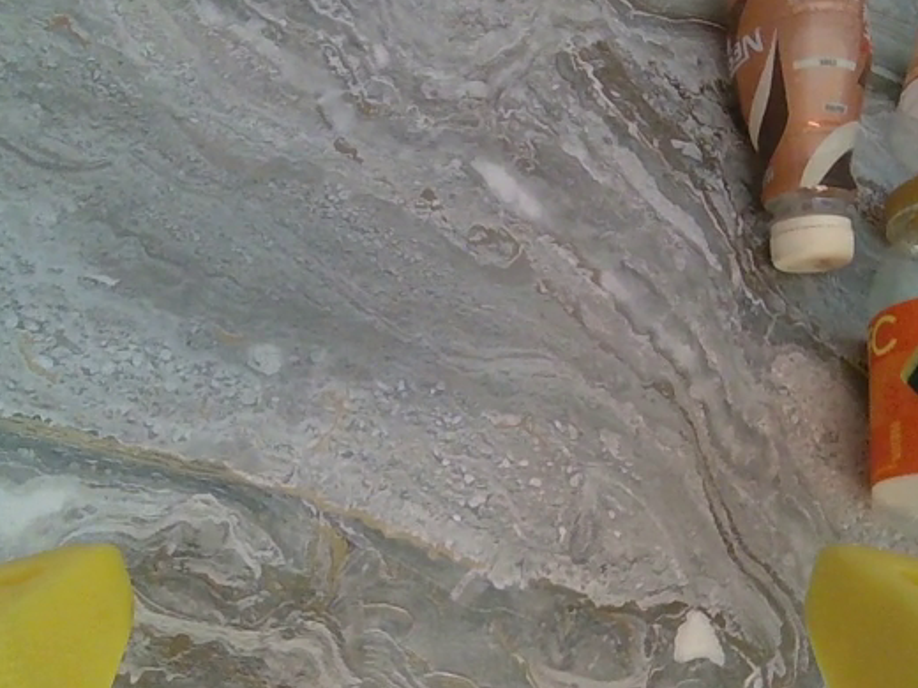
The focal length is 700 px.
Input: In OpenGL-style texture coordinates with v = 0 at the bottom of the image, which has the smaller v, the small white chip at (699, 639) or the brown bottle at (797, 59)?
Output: The small white chip.
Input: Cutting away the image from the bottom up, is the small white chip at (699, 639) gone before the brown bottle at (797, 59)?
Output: Yes.
